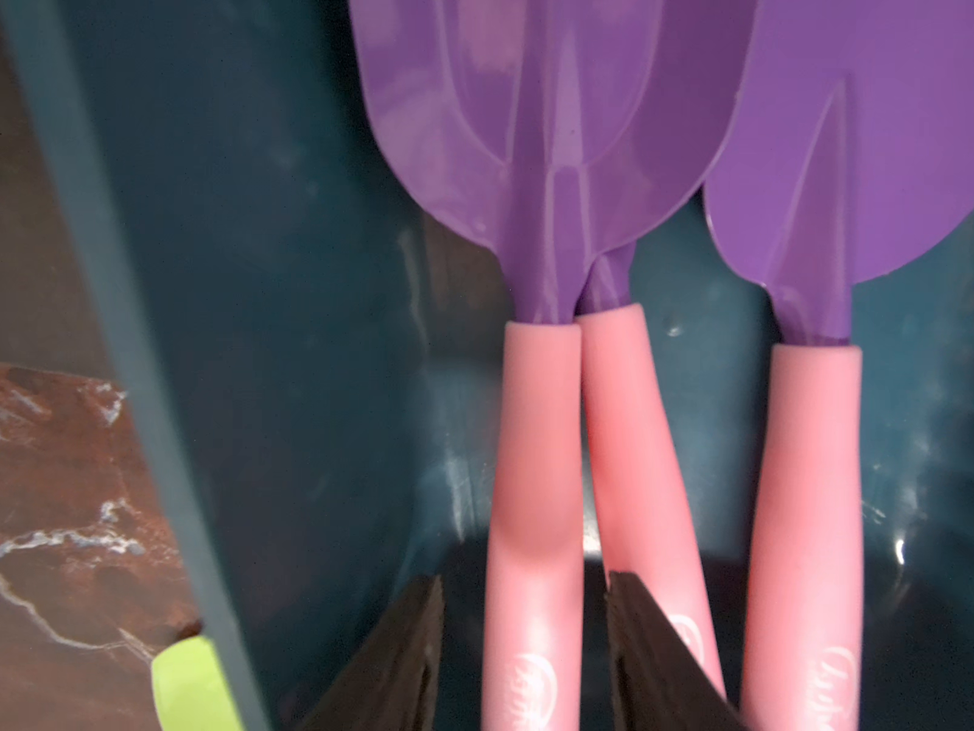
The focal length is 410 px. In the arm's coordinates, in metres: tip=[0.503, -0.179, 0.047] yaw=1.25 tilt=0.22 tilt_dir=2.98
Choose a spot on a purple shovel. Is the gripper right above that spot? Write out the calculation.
Purple shovel: pixel (887, 89)
Going straight down, the gripper lands at: (522, 595)
Gap right in the image ≈ 0.071 m
Gap up in the image ≈ 0.101 m
Image right, in the arm's axes = (cos(yaw), sin(yaw)) = (cos(1.25), sin(1.25)) = (0.315, 0.949)
Image up, in the arm's axes = (-sin(yaw), cos(yaw)) = (-0.949, 0.315)
Move = gap right * image right + gap up * image up = 0.071 * (0.315, 0.949) + 0.101 * (-0.949, 0.315) = (-0.073, 0.099) m
New position = tip + move = (0.503, -0.179) + (-0.073, 0.099) = (0.430, -0.080) m
Distance to move = sqrt((-0.073)^2 + 0.099^2) = 0.123 m
Lined up (within 0.02 m)? 0.123 >= 0.02, so no
